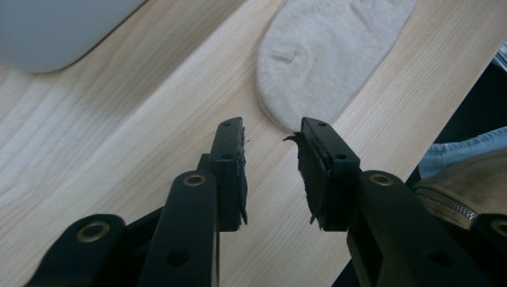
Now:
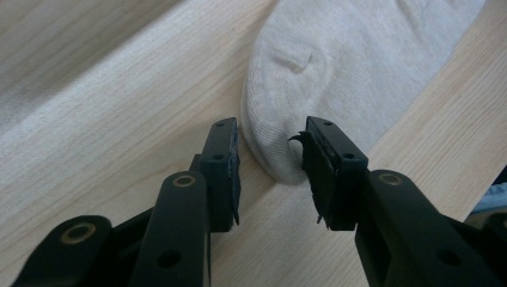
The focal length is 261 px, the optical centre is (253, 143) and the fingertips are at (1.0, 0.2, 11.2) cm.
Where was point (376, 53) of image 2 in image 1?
[340, 43]
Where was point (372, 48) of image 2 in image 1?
[337, 41]
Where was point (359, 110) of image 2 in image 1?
[333, 82]
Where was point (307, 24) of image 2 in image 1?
[292, 32]
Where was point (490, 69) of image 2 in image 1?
[434, 43]
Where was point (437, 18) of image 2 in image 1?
[382, 14]
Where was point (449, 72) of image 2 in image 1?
[401, 48]
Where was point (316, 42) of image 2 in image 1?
[299, 42]
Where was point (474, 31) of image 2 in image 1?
[416, 18]
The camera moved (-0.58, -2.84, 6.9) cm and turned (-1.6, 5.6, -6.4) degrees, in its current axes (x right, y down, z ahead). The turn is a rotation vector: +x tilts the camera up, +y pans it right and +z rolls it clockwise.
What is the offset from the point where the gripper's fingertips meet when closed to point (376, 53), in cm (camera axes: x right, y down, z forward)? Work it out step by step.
Same point in image 1: (340, 43)
Lens distortion: small
Without the rotation = (340, 43) rotated by (1.6, -5.6, 6.4) degrees = (324, 46)
Parallax in x = 324 − 376 = -52 px
Pixels from centre = 324 − 253 = 71 px
Depth = (focal length × move right − pixels from centre × move ahead) ÷ parallax = (261 × (-0.58) − 71 × 6.9) ÷ (-52) = (-151.38 − 489.9) ÷ (-52) = -641.28 ÷ (-52) = 12.3 cm
Right of the camera = (x − centre x) × depth ÷ focal length = (376 − 253) × 12.3 ÷ 261 = 5.8 cm
Down from the camera = (y − centre y) × depth ÷ focal length = (53 − 143) × 12.3 ÷ 261 = -4.2 cm
From the fingertips = (right, down, depth) − fingertips = (5.8, -4.2, 12.3) − (1.0, 0.2, 11.2) = (4.8, -4.4, 1.1) cm
Is that point where the fingertips would close? no
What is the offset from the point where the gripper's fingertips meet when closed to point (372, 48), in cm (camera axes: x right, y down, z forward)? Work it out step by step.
Same point in image 1: (337, 41)
Lens distortion: small
Without the rotation = (337, 41) rotated by (1.6, -5.6, 6.4) degrees = (321, 44)
Parallax in x = 321 − 372 = -51 px
Pixels from centre = 321 − 253 = 68 px
Depth = (focal length × move right − pixels from centre × move ahead) ÷ parallax = (261 × (-0.58) − 68 × 6.9) ÷ (-51) = (-151.38 − 469.2) ÷ (-51) = -620.58 ÷ (-51) = 12.2 cm
Right of the camera = (x − centre x) × depth ÷ focal length = (372 − 253) × 12.2 ÷ 261 = 5.6 cm
Down from the camera = (y − centre y) × depth ÷ focal length = (48 − 143) × 12.2 ÷ 261 = -4.4 cm
From the fingertips = (right, down, depth) − fingertips = (5.6, -4.4, 12.2) − (1.0, 0.2, 11.2) = (4.6, -4.6, 1.0) cm
Is that point where the fingertips would close? no
